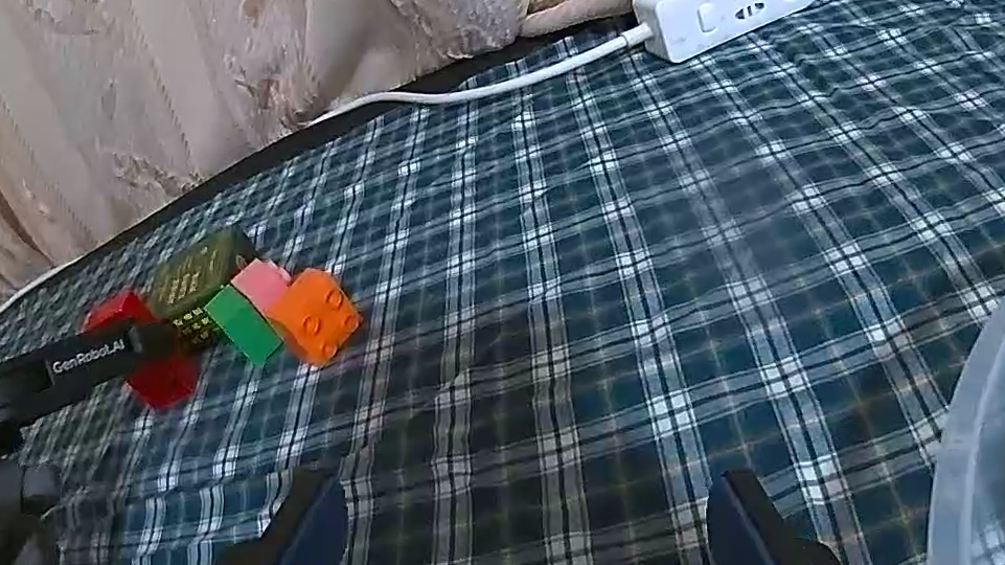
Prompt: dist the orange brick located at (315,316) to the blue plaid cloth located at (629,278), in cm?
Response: Somewhere around 13.7 cm.

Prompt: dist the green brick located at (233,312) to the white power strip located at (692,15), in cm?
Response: Somewhere around 31.0 cm.

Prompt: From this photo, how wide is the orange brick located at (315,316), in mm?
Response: It's about 35 mm across.

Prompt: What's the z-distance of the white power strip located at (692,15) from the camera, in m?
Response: It's about 0.356 m away.

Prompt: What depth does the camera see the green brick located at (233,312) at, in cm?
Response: 29.0 cm or so.

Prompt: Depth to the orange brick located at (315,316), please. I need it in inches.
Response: 10.9 in, roughly.

